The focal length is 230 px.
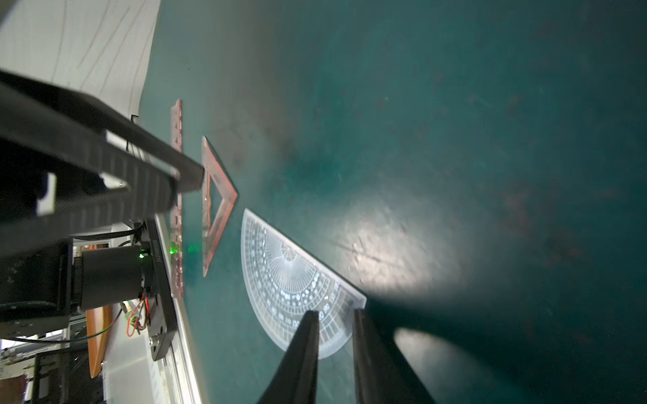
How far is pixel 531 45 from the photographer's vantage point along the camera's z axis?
0.228ft

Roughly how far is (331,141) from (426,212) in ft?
0.188

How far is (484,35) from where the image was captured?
3.03 inches

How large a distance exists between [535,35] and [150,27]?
539 mm

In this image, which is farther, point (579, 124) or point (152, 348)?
point (152, 348)

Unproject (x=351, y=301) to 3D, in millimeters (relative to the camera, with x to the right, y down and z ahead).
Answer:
(12, 47, 111)

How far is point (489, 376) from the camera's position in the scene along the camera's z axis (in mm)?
77

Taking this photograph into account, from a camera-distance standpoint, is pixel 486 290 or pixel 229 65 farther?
pixel 229 65

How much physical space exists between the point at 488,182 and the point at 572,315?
0.135 ft

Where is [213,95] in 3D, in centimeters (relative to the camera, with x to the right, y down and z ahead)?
(-10.8, -9.1, 21.3)

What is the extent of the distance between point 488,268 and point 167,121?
1.259 feet

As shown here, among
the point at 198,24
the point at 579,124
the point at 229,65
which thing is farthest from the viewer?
the point at 198,24

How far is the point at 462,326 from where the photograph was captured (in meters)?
0.082

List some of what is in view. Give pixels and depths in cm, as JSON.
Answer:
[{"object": "triangular set square", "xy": [216, 209], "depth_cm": 20.9}, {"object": "bluish semicircular protractor", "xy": [280, 276], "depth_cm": 14.5}]

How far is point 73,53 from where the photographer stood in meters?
0.392

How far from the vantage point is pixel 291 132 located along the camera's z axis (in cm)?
13.9

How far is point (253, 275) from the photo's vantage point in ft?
0.547

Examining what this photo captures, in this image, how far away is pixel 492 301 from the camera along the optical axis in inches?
3.03
